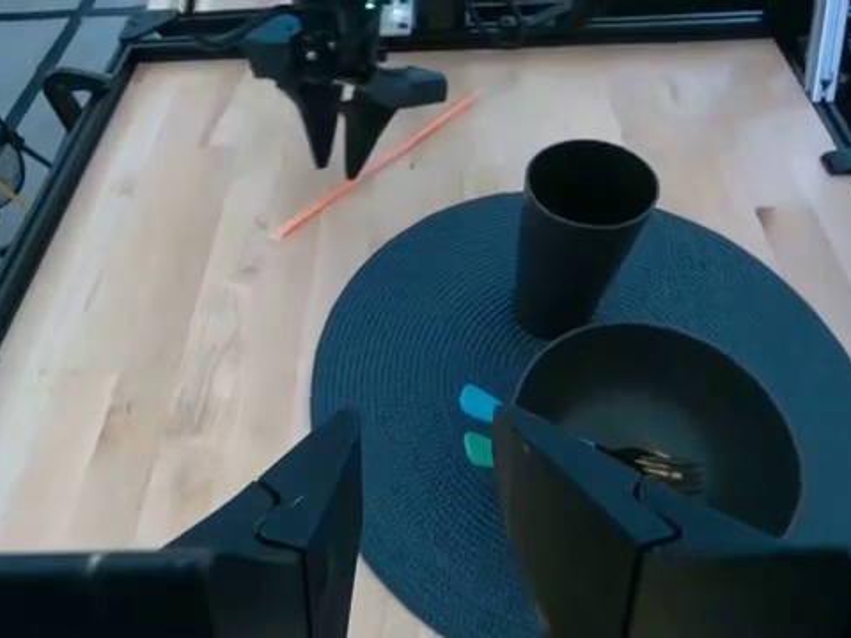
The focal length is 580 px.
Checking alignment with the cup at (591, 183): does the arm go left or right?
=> Easy: right.
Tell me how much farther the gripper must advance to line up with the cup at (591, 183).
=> About 28.5 centimetres, forward only.
